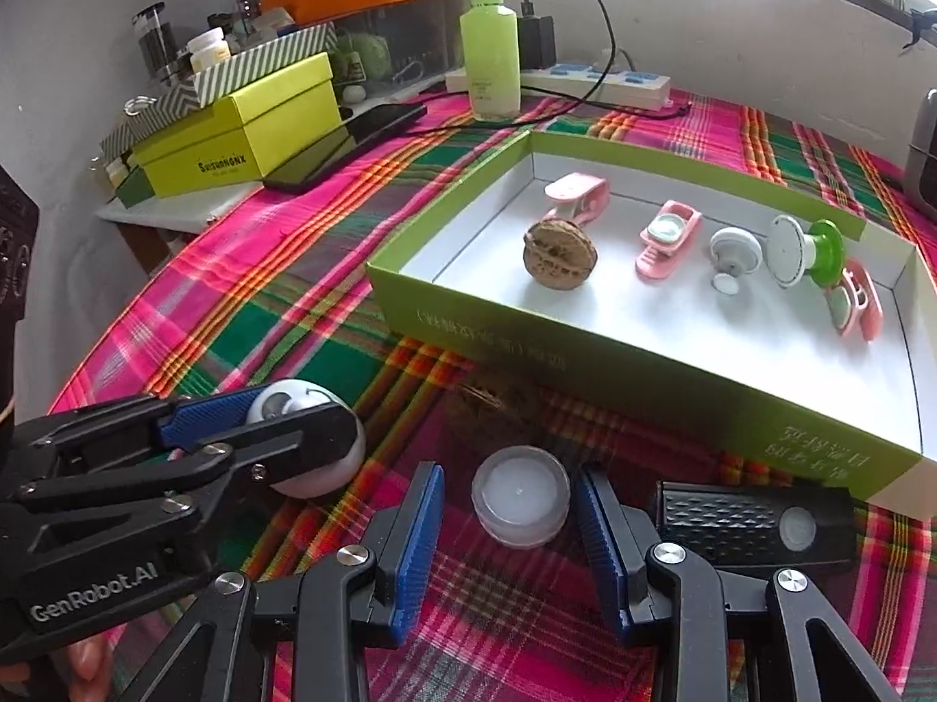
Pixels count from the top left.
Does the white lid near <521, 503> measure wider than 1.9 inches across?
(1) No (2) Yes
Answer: 1
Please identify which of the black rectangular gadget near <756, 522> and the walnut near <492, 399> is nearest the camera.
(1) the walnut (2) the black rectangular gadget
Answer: 2
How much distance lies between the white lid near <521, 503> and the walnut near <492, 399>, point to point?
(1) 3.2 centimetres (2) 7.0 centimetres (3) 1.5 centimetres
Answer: 1
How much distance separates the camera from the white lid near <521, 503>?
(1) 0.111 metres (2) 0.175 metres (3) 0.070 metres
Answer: 1
